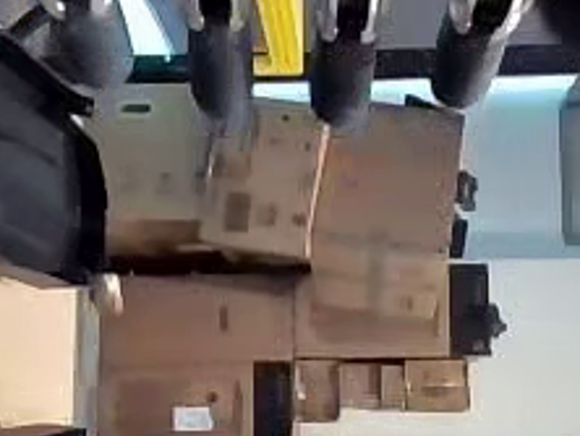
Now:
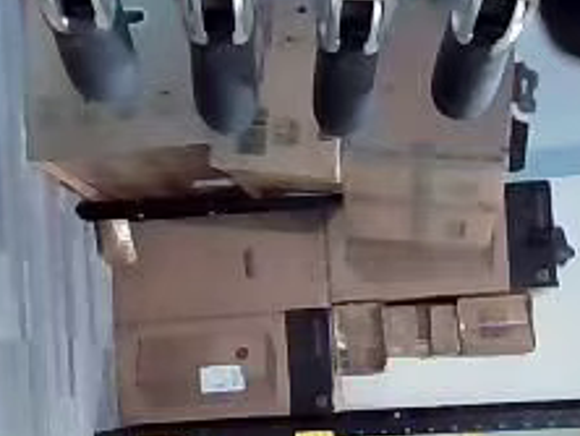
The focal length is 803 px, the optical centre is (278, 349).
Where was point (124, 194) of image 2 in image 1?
[119, 253]
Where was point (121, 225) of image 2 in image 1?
[112, 279]
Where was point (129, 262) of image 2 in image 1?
[116, 311]
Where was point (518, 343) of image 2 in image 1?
[456, 402]
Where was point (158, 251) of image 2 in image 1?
[143, 304]
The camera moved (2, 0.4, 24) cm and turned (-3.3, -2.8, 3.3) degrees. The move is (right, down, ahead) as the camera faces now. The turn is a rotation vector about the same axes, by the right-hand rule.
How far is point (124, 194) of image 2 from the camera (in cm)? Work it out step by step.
Same point in image 1: (119, 253)
Lens distortion: small
Without the rotation = (119, 253) rotated by (3.3, 2.8, -3.3) degrees = (152, 215)
Parallax in x = 152 - 124 = 28 px
Pixels from centre = 152 - 278 = -126 px
Depth = (focal length × move right - pixels from centre × move ahead) / parallax = (803 × 2 - (-126) × 24) / 28 = (1606 - (-3024)) / 28 = 4630 / 28 = 165.4 cm
